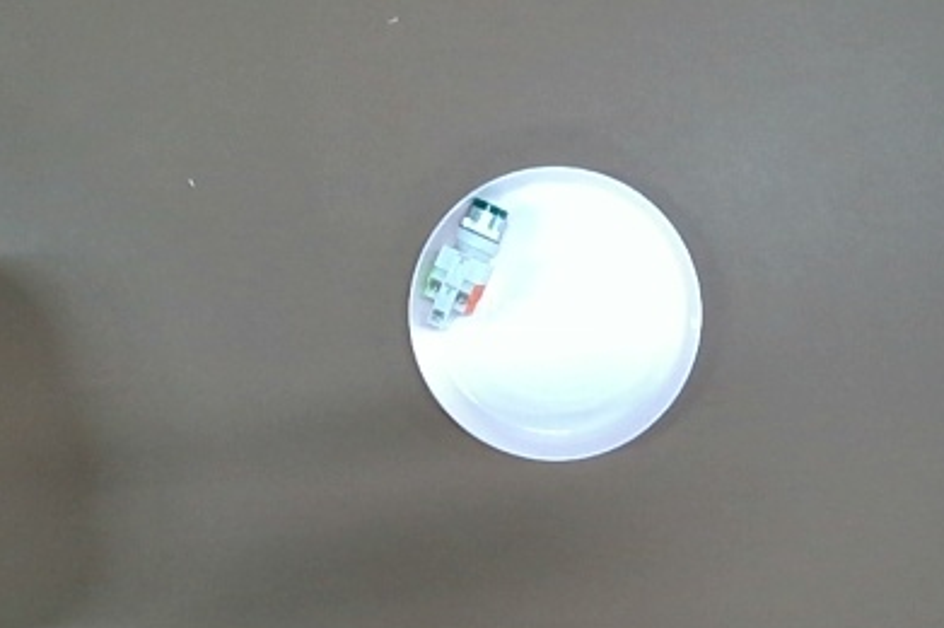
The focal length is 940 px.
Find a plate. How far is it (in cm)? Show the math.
Location: (578, 349)
Opposite edges: (555, 167), (555, 460)
Apparent span = 460 - 167 = 293 px
Actual span ≈ 18.4 cm
Depth = focal length * actual span / apparent span = 940 * 18.4 / 293 = 59.0 cm
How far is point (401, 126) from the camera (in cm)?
59.2
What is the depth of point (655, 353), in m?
0.597
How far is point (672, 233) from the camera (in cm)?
57.9
